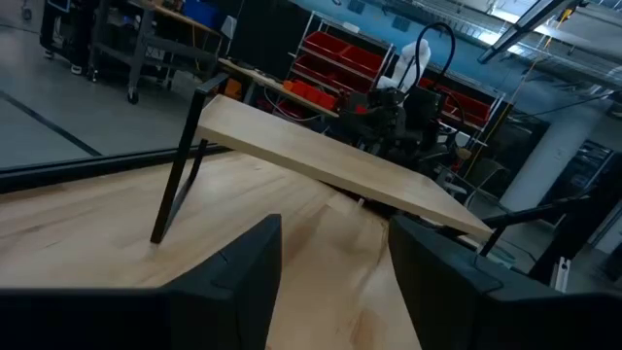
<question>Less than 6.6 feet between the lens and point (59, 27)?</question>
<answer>no</answer>
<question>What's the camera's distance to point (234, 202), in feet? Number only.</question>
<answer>1.7</answer>
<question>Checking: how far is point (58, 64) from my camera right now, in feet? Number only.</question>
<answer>12.2</answer>
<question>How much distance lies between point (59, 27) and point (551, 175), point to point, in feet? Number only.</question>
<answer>20.0</answer>
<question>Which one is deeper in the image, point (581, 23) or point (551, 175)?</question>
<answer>point (551, 175)</answer>
